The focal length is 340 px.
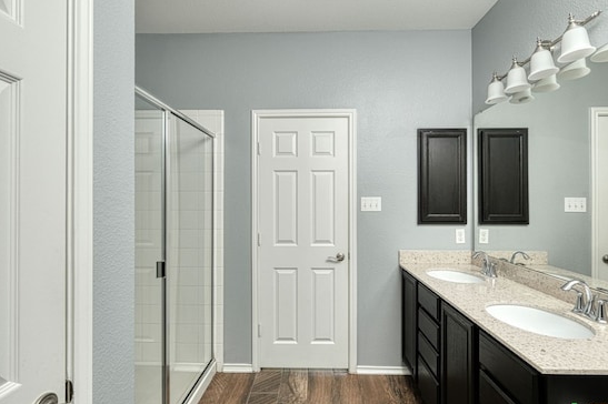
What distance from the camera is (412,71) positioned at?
274cm

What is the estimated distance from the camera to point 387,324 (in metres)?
2.75

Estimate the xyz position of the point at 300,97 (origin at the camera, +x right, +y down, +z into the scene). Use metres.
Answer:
(-0.03, -0.88, 2.79)

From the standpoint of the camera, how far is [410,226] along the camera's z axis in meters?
2.74

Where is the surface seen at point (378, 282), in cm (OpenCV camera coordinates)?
(61, 66, 275)

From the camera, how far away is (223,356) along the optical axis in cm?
277

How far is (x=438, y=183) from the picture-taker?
2717mm

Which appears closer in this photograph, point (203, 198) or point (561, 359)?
point (561, 359)

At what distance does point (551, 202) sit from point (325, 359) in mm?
1971

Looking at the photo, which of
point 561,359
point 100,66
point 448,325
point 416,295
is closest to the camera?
point 100,66

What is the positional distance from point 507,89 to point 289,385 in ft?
8.36

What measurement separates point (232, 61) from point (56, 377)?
260cm

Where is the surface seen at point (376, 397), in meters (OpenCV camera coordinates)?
(0.52, 1.39, 2.39)

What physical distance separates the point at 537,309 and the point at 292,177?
1.83 metres

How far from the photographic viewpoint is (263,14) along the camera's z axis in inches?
99.7

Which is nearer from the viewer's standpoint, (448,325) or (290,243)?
(448,325)

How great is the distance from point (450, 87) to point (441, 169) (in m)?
0.68

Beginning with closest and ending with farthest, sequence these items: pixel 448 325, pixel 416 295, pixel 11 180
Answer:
pixel 11 180 < pixel 448 325 < pixel 416 295

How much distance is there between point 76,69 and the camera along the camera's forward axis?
0.76 meters

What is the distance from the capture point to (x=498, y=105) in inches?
94.0

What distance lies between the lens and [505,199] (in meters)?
2.34

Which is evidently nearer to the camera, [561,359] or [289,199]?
[561,359]

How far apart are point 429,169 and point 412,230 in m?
0.52
